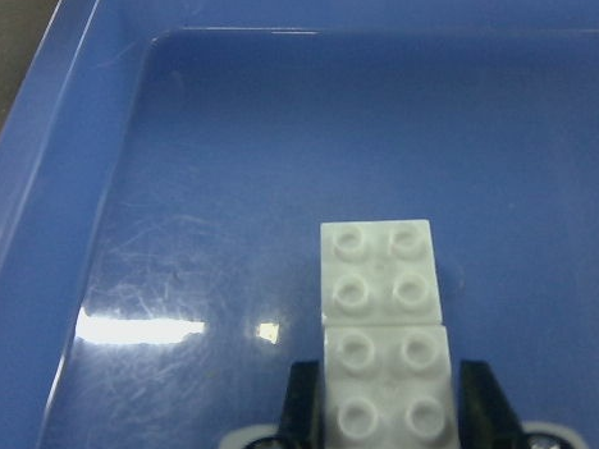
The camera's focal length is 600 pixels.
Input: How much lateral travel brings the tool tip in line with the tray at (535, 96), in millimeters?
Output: Right by 62 millimeters.
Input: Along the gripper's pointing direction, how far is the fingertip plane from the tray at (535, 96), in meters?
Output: 0.081 meters.
